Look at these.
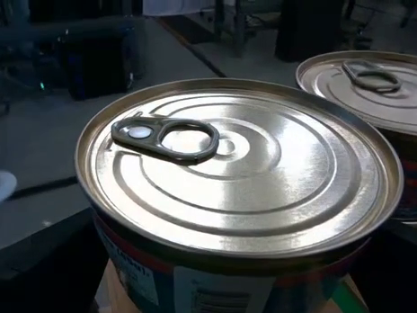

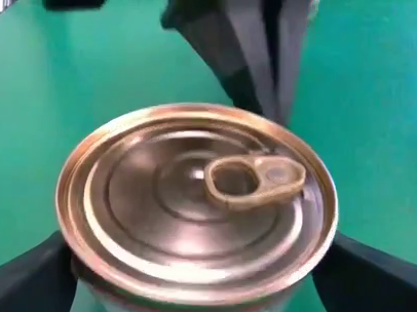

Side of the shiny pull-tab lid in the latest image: right.
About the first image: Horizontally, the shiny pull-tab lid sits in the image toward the left.
